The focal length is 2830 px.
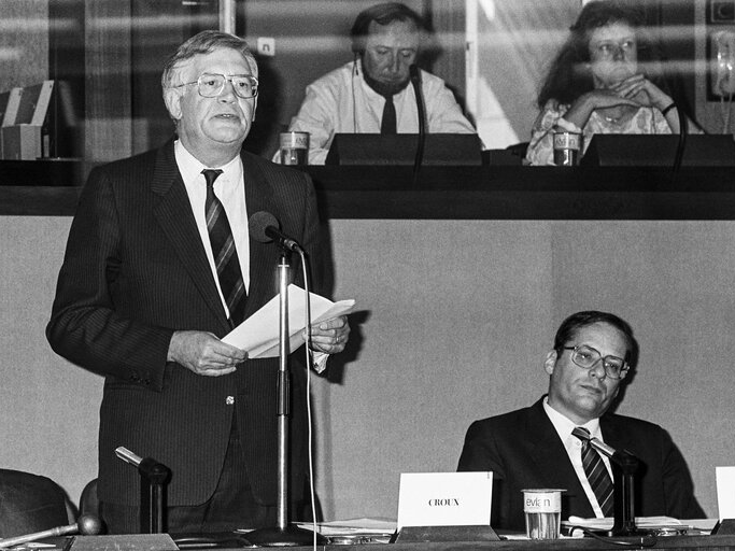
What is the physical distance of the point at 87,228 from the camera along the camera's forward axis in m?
5.00

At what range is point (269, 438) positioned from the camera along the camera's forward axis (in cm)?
485

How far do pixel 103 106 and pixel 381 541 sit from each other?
4174 mm

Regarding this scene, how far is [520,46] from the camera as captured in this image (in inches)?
472

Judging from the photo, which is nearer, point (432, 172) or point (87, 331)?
point (87, 331)

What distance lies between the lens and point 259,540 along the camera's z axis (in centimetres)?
403

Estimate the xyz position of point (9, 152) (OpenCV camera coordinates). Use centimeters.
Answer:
(-107, -37, 842)

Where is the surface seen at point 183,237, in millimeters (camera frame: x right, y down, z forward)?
(-326, -68, 4998)

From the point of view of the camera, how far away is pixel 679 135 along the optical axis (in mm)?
7708

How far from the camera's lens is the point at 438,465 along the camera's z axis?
7.45m

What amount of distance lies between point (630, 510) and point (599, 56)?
16.8 ft

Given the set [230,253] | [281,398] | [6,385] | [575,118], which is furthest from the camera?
[575,118]

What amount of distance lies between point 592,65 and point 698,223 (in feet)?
5.92

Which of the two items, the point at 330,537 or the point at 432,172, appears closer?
the point at 330,537

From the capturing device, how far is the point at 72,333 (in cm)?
481

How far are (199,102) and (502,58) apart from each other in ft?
24.2

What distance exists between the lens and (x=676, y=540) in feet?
13.8

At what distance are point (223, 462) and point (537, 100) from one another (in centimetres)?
677

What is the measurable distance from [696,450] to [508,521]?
1681mm

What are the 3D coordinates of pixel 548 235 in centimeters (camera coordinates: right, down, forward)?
(49, -11, 771)

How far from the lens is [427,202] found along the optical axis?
758cm

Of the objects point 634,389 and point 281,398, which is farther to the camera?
point 634,389

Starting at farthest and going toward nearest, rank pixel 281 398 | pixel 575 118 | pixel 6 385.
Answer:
pixel 575 118, pixel 6 385, pixel 281 398
